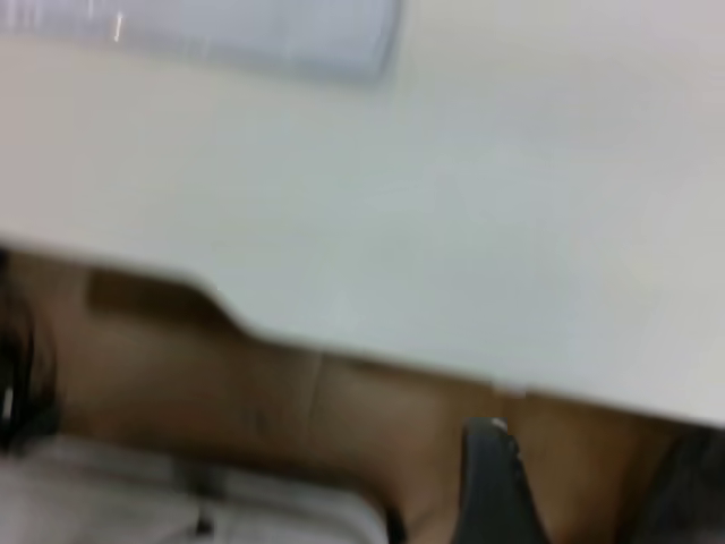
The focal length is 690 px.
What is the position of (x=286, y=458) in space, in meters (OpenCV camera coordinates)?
(-0.101, 0.259, 0.990)

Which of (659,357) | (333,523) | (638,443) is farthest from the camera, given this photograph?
(638,443)

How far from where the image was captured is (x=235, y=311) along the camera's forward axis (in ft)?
1.455

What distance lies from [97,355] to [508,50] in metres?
0.804

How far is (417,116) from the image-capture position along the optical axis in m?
0.439

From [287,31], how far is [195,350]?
65.6 cm

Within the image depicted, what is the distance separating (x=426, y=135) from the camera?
0.438 m

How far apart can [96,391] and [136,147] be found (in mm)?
672

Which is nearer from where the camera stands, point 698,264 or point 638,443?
point 698,264

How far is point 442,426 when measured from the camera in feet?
3.191

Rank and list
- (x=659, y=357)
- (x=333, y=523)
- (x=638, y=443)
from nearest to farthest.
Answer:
(x=659, y=357), (x=333, y=523), (x=638, y=443)

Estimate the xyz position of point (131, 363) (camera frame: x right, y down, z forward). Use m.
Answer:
(-0.330, 0.126, 1.021)

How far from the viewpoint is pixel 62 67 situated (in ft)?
1.502

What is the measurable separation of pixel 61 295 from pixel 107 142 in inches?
25.78

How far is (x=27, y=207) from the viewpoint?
1.486ft

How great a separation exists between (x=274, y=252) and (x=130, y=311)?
65.1cm

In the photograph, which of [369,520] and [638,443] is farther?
[638,443]

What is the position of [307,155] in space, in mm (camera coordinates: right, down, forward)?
(-31, -79, 443)

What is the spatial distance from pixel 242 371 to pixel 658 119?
0.714 meters

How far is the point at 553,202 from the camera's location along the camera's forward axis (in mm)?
432

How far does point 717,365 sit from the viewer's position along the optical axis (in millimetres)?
415

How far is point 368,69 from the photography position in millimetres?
441

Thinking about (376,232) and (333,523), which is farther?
(333,523)
